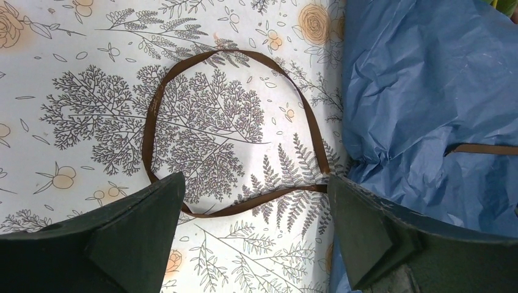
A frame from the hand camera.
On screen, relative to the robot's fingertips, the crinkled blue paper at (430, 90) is higher.
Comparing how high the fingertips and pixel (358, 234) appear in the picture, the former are higher.
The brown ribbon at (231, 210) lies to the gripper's left.
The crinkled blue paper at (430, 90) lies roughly 18.2 cm from the fingertips.
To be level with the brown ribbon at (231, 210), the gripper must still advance 2.0 cm.
